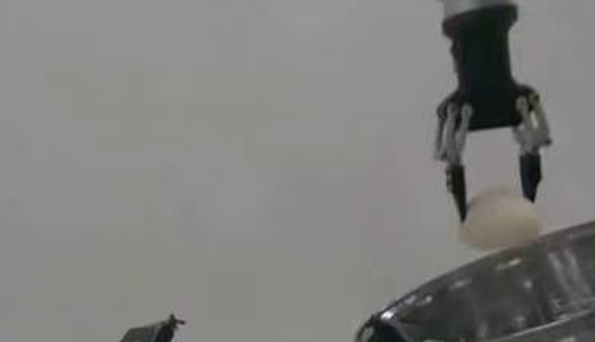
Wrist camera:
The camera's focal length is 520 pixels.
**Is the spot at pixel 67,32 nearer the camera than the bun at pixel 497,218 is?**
no

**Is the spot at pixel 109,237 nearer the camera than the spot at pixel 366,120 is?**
yes

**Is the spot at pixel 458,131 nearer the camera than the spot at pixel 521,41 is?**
yes

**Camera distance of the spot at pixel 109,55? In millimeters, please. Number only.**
665

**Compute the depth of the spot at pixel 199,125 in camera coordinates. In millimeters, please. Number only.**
688

